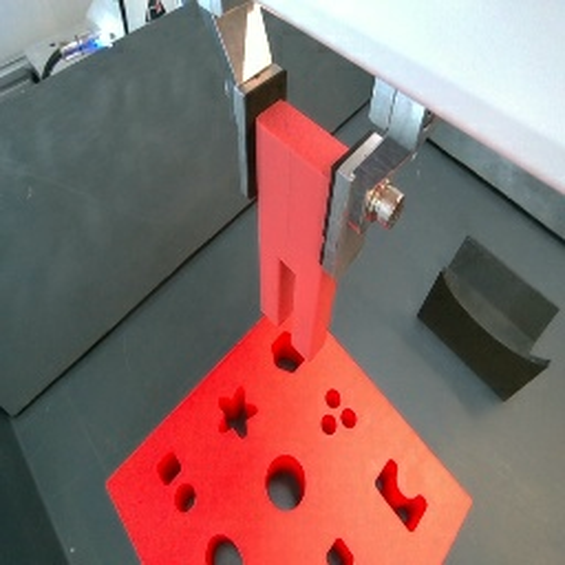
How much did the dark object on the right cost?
The photo doesn't show its price, so I can't tell.
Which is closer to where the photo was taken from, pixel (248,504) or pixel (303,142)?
pixel (303,142)
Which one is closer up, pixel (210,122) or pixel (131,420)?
pixel (131,420)
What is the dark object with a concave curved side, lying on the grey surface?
It is a dark block with a curved cutout.
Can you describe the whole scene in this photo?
A gripper with two metal jaws holds a long red piece above a flat red board with holes of various shapes. A dark block with a curved cutout rests on the grey surface to the right. Dark grey panels surround the work area.
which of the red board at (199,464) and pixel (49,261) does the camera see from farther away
pixel (49,261)
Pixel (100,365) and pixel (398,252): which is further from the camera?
pixel (398,252)
